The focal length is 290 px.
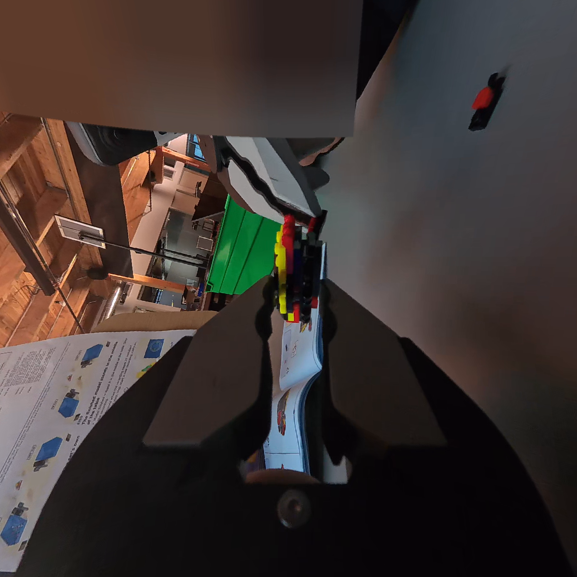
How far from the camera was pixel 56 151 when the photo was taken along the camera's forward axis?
14.279ft

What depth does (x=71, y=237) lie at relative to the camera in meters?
2.371

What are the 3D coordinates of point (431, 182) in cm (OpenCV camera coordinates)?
(8.3, -5.9, 16.6)

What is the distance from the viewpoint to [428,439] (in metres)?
0.061

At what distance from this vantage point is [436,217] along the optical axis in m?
0.155

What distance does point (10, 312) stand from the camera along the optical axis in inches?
178.54

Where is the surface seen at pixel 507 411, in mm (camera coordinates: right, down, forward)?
(77, 43, 95)

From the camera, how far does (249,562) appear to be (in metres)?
0.041

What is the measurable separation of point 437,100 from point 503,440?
19.8 cm

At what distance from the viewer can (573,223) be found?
9.2 centimetres

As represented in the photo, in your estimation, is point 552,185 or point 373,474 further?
point 552,185

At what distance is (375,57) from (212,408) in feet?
1.033

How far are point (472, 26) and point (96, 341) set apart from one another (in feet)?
1.803

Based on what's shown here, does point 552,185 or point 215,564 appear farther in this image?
point 552,185

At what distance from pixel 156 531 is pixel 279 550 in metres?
0.020

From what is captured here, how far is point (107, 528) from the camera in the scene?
4.8 centimetres

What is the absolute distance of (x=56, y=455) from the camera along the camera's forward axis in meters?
0.359

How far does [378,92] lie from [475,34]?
0.116 meters

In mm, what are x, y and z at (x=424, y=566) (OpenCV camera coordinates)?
(21, 42, 40)

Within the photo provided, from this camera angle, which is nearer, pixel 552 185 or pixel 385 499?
pixel 385 499

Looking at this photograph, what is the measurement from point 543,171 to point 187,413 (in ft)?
0.479
